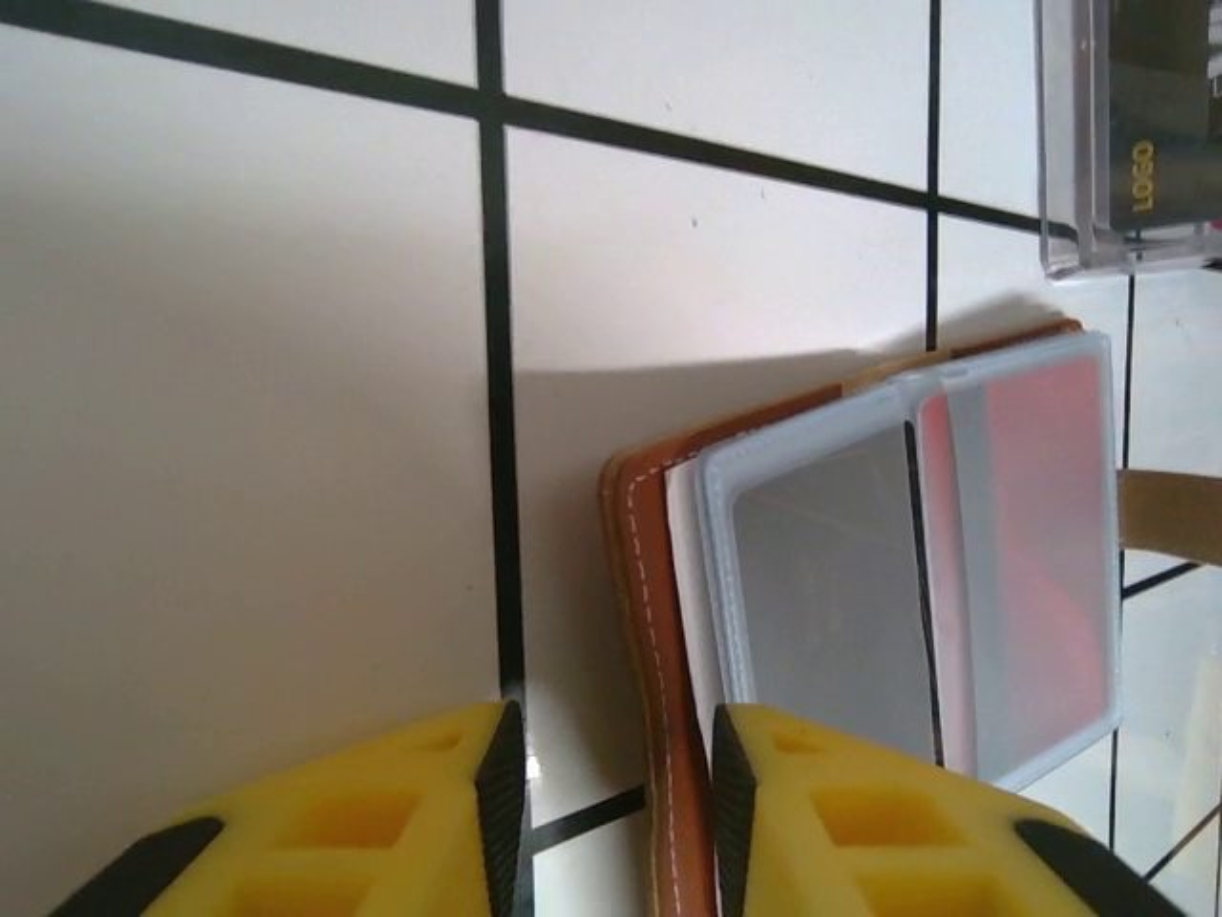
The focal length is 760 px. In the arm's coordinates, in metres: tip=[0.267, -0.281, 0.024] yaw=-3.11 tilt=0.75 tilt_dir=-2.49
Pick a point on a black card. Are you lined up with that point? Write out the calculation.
Black card: at (1163, 98)
Spot straight below the gripper: (547, 699)
Gap right in the image ~ 0.156 m
Gap up in the image ~ 0.114 m
Image right, in the arm's axes = (cos(yaw), sin(yaw)) = (cos(-3.11), sin(-3.11)) = (-1.000, -0.032)
Image up, in the arm's axes = (-sin(yaw), cos(yaw)) = (0.032, -1.000)
Move = gap right * image right + gap up * image up = 0.156 * (-1.000, -0.032) + 0.114 * (0.032, -1.000) = (-0.152, -0.119) m
Goal = tip + move = (0.267, -0.281) + (-0.152, -0.119) = (0.115, -0.400) m
Length of the move = sqrt((-0.152)**2 + (-0.119)**2) = 0.193 m
Lined up (within 0.02 m)? 0.193 >= 0.02, so no
